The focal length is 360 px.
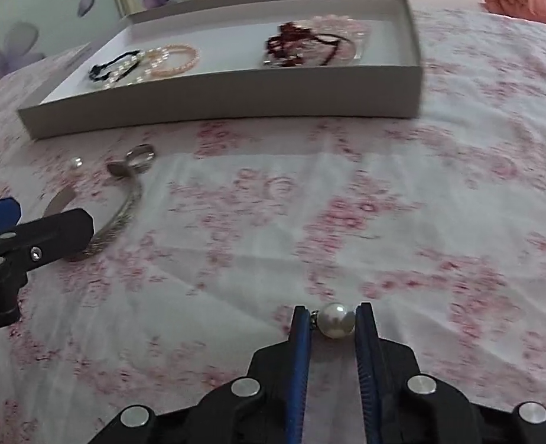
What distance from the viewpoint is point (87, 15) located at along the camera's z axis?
1.154 m

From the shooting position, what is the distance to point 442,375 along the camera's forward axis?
0.105m

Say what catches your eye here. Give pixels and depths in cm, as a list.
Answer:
- pearl earring (335, 320): 12.1 cm

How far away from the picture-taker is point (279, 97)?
20.4 centimetres

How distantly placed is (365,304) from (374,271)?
2.8 cm

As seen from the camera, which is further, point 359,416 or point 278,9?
point 278,9

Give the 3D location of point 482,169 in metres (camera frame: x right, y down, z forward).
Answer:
(0.105, -0.027, 0.161)

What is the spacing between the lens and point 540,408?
5.2 cm

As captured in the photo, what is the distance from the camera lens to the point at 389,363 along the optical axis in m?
0.080

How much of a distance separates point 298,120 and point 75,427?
0.198m

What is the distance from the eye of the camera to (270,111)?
0.696 ft

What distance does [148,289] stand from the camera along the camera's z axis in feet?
0.502

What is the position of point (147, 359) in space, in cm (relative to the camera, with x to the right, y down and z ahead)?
(-5.1, 5.3, 13.2)

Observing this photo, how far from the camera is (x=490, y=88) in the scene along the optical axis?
8.24 inches

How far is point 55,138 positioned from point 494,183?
326 mm

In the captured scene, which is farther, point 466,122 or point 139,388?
point 466,122

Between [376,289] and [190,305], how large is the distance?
74mm

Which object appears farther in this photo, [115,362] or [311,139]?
[311,139]
